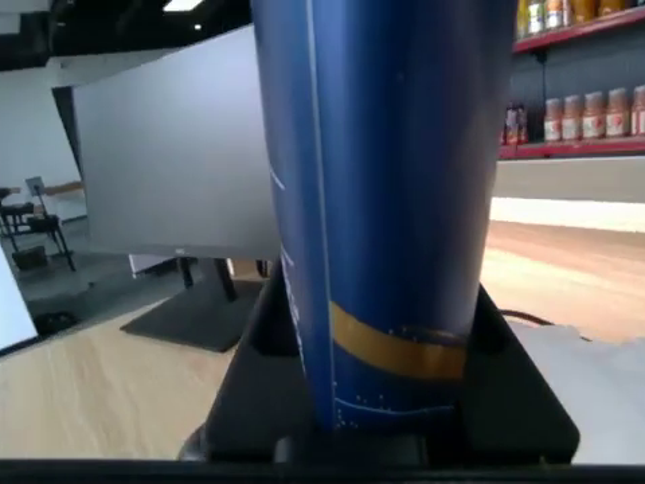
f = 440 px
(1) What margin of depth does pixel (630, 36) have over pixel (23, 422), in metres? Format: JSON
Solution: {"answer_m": 0.959}
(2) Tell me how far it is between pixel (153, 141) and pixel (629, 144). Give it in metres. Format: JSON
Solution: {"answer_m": 1.505}
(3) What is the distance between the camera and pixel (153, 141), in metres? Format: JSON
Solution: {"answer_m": 0.618}
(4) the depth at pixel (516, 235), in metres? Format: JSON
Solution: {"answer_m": 0.402}
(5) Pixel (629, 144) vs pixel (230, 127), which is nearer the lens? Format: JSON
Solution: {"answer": "pixel (230, 127)"}
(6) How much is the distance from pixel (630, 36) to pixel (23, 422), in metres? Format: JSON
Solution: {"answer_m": 1.925}
